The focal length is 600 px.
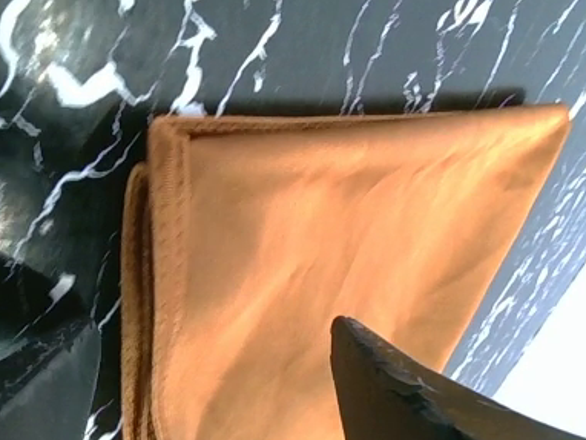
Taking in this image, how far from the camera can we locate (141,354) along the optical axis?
153 mm

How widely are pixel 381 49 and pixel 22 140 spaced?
112 mm

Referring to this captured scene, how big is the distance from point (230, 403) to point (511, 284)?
0.335 m

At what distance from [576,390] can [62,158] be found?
76.7cm

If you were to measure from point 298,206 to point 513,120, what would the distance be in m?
0.129

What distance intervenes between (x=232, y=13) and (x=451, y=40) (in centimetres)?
10.5

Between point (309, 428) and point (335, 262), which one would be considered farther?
point (309, 428)

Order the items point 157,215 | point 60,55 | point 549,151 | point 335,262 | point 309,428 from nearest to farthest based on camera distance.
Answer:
point 60,55, point 157,215, point 335,262, point 309,428, point 549,151

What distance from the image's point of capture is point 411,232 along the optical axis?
0.239 metres

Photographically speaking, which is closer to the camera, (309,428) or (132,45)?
(132,45)

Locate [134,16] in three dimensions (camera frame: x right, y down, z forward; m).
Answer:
(-0.030, -0.039, 0.113)

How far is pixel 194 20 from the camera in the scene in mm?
124

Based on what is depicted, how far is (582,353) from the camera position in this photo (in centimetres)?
74.0

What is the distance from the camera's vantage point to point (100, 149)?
0.122 m

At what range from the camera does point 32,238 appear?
0.391 ft

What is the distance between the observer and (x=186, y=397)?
0.182 metres

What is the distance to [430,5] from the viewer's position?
190 millimetres

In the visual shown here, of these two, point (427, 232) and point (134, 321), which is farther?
point (427, 232)

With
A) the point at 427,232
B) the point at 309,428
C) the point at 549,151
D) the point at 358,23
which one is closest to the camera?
the point at 358,23

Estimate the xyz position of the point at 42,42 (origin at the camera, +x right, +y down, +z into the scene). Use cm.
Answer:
(-4.4, -3.1, 10.1)

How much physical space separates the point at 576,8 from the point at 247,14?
0.670 ft

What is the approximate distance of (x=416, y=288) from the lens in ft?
0.905

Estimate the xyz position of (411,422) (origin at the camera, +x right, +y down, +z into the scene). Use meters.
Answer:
(0.017, 0.030, 0.088)
